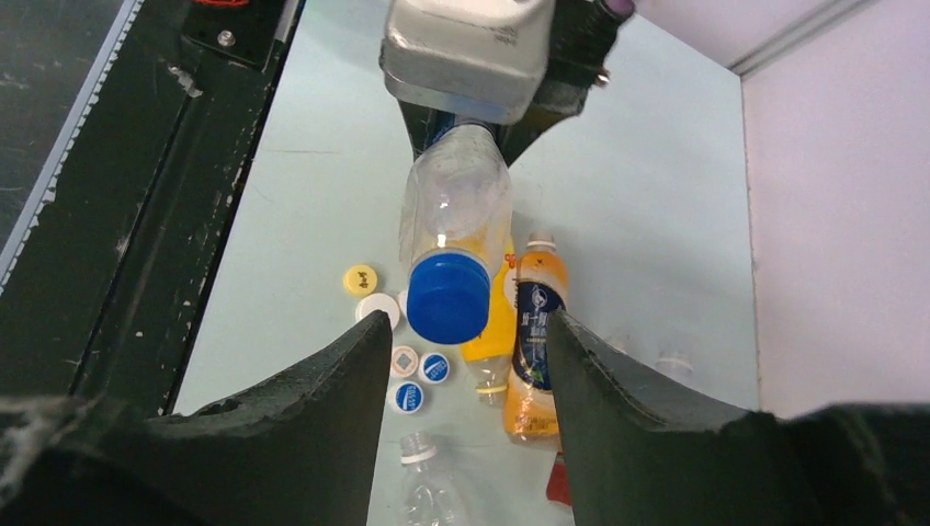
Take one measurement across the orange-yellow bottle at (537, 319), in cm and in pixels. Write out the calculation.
True size ≈ 20.9 cm
Edges: (530, 441), (543, 232)
Size in pixels = sqrt((543 - 530)^2 + (441 - 232)^2) = 209 px
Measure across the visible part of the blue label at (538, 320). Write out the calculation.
True size ≈ 10.1 cm
Edges: (534, 387), (541, 282)
Size in pixels = sqrt((541 - 534)^2 + (387 - 282)^2) = 105 px
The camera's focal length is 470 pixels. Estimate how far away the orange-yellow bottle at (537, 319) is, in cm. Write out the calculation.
Distance = focal length * true size / size in pixels = 470 * 20.9 / 209 = 47.0 cm
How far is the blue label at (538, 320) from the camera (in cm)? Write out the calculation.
Distance = focal length * true size / size in pixels = 470 * 10.1 / 105 = 45.2 cm
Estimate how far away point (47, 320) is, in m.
0.334
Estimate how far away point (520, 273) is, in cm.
48.1
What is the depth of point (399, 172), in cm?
49.2
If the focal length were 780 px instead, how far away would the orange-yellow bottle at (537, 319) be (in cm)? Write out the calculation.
Distance = focal length * true size / size in pixels = 780 * 20.9 / 209 = 78.0 cm
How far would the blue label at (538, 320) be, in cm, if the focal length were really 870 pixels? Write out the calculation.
Distance = focal length * true size / size in pixels = 870 * 10.1 / 105 = 83.7 cm
